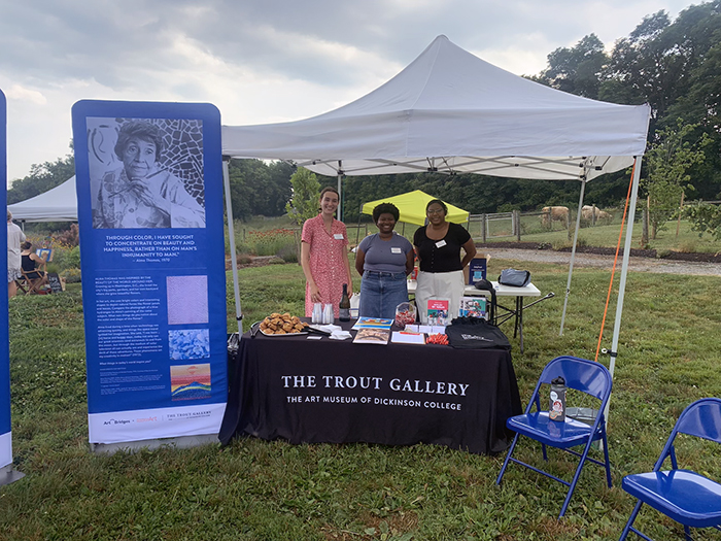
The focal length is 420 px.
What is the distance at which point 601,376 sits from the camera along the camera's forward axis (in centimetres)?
228

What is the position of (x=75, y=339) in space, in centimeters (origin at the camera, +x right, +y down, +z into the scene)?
(-361, 87, 529)

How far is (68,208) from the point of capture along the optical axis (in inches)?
407

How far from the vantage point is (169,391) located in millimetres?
2699

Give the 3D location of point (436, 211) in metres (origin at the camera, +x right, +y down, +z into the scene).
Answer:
(0.67, -0.52, 3.71)

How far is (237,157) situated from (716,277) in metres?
9.81

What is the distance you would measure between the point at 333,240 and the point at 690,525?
2.82 m

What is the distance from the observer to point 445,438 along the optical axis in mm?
2674

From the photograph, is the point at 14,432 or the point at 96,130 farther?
the point at 14,432

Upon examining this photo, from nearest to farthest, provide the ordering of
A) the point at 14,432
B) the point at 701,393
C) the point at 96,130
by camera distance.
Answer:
the point at 96,130 < the point at 14,432 < the point at 701,393

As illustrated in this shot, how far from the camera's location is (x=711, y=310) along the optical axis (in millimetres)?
6512

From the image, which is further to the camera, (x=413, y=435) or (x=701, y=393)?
(x=701, y=393)

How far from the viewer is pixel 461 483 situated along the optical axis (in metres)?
2.34

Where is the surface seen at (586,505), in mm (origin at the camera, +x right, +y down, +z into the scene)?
(1187, 1233, 2191)

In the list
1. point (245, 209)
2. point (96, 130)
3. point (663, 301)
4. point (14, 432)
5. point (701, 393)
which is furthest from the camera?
point (245, 209)

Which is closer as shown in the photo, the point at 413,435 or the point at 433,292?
the point at 413,435

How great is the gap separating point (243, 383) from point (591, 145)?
8.65ft

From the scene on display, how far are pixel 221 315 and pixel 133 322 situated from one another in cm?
53

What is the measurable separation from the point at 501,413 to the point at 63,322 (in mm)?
6495

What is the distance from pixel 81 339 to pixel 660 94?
1418 inches

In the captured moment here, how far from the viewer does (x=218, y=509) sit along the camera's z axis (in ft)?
7.03

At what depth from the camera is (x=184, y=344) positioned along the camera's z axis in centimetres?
269

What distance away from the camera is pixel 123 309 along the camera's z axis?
8.47 ft
